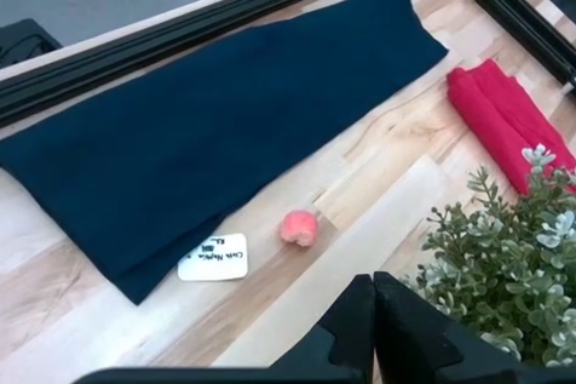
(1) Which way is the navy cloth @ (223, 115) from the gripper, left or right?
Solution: left
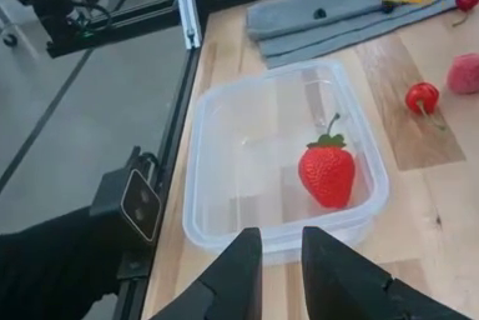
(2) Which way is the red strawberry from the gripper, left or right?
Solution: right
